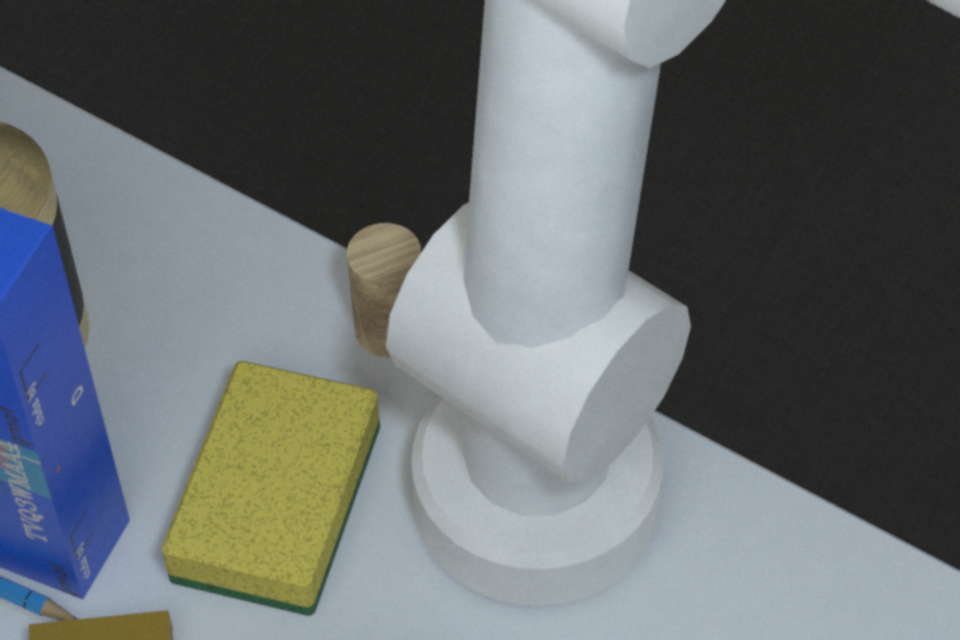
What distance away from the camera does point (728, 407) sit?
1854 mm

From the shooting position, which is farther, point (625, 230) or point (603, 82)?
point (625, 230)

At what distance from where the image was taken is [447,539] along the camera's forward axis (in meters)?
0.854

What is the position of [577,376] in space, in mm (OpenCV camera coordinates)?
(31, 18, 763)

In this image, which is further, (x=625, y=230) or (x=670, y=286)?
(x=670, y=286)

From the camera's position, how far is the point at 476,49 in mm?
2073

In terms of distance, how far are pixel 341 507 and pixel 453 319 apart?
0.123m

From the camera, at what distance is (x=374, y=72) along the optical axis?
81.10 inches

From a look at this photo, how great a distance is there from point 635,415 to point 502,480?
0.191ft

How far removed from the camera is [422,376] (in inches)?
31.74

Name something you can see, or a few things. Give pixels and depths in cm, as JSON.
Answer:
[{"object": "sponge", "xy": [272, 488], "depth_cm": 87.2}]

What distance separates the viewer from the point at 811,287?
192.0cm

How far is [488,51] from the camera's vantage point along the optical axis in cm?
69.6

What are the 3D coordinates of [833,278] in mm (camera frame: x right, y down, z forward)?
(286, -34, 1925)

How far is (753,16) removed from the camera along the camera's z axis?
2.091 m

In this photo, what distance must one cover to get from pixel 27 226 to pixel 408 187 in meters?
1.247

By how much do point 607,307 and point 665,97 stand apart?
129.1cm

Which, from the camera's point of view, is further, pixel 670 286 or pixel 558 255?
pixel 670 286
